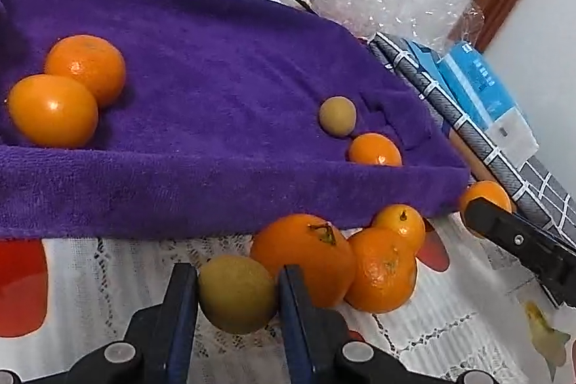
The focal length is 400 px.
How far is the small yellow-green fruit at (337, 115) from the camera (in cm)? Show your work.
Actual span ~ 2.8 cm
Edge pixels: (337, 96), (337, 136)
Span in the image = 136 - 96 = 40 px
Distance from the camera = focal length * actual span / span in the image = 400 * 2.8 / 40 = 28.0 cm
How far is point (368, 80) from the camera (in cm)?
35.4
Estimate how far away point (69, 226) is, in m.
0.137
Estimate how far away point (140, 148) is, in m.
0.188
